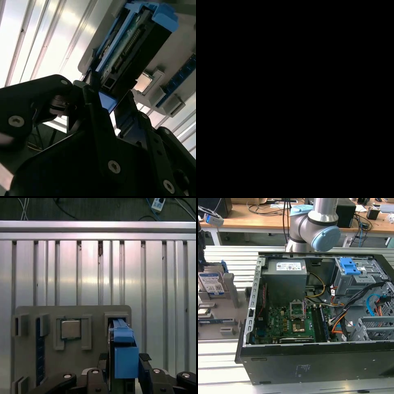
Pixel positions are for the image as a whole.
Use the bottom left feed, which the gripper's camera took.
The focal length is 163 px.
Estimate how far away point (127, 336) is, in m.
0.139
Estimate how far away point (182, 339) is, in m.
0.300
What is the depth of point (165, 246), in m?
0.311
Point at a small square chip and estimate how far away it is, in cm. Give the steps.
Position in the image: (71, 328)
Edges: (70, 319), (70, 339)
Apparent span = 339 - 319 = 20 px
Real span ≈ 3.4 cm
Depth = focal length · real span / apparent span = 163 · 3.4 / 20 = 27.7 cm
